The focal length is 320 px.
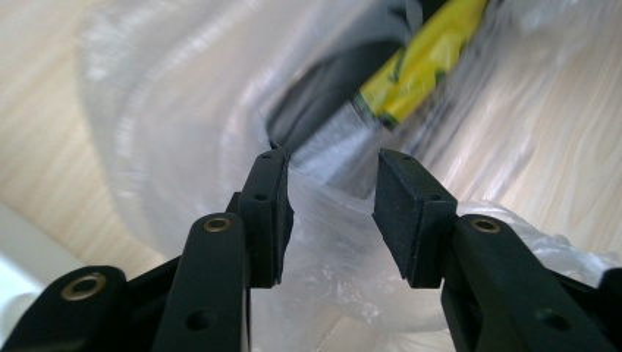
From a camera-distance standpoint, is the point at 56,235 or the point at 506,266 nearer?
the point at 506,266

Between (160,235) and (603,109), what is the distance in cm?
30.3

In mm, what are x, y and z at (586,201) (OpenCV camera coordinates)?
(170, 16, 196)

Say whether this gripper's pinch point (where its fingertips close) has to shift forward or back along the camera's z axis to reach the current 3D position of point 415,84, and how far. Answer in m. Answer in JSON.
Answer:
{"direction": "forward", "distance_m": 0.056}

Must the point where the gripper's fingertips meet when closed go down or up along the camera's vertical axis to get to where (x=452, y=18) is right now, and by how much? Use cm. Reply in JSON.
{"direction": "up", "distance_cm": 8.6}

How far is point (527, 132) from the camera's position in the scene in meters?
0.211

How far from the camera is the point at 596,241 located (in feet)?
0.616

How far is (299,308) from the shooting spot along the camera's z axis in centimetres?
17.7

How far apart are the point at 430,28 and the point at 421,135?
6.8 cm

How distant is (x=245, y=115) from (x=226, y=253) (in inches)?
6.45

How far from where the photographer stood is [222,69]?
230 mm

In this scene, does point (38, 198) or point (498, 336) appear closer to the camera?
point (498, 336)

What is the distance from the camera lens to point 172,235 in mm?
191

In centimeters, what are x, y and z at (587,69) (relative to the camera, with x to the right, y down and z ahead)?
(19.9, -7.7, 22.7)

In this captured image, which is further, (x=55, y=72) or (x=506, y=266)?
(x=55, y=72)

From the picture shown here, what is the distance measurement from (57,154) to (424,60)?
23.6cm

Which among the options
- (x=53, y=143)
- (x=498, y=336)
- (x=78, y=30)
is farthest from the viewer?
(x=78, y=30)

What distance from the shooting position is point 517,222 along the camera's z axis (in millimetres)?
190

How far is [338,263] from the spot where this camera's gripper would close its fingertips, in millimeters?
88

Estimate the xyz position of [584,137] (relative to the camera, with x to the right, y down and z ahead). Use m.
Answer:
(0.182, -0.026, 0.210)

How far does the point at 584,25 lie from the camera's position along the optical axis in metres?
0.240

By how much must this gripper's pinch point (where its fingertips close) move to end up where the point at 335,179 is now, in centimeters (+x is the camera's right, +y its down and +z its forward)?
(0.5, 0.0, 8.0)

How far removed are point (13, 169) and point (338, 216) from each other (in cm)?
21.2

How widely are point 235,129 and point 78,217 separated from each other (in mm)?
110

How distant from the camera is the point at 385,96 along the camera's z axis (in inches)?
6.56

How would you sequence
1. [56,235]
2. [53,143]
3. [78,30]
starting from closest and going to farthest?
[56,235]
[53,143]
[78,30]

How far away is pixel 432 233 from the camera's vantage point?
0.080m
